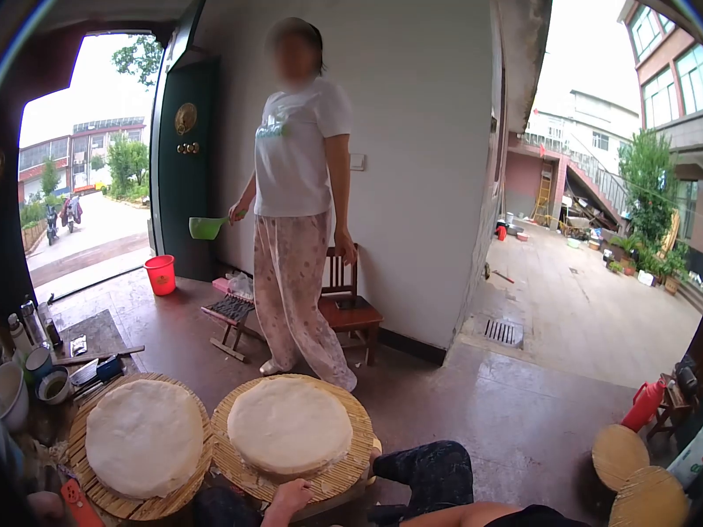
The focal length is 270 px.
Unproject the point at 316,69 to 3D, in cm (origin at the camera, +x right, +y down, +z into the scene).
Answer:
(-12.8, -65.6, 73.7)

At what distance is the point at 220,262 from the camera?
7.295 ft

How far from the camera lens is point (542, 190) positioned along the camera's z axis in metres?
5.199

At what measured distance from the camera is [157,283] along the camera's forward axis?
194.0cm

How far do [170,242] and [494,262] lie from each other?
12.534 feet

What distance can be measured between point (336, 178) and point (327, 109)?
238mm

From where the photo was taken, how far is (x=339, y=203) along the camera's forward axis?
0.900m

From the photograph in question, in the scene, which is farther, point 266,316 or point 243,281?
point 243,281

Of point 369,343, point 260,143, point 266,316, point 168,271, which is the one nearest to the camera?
point 260,143

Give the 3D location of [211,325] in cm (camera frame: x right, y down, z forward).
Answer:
(-99.6, 43.2, 169.0)

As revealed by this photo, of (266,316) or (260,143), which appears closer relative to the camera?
(260,143)

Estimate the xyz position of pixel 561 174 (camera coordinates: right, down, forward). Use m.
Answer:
(4.343, -1.887, 4.130)

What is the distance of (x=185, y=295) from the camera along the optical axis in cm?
211.0

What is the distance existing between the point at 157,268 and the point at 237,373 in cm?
137.0

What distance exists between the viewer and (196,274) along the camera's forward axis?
7.515ft

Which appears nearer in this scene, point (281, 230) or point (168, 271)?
point (281, 230)

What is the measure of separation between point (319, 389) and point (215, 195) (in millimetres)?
1834

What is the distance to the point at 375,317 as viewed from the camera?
1332 millimetres

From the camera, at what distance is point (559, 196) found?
4479 millimetres

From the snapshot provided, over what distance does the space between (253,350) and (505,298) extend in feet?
7.437

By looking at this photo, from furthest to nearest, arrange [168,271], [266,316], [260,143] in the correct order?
[168,271], [266,316], [260,143]

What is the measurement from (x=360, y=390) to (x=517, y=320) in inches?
61.39

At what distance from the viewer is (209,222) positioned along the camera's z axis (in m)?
1.057
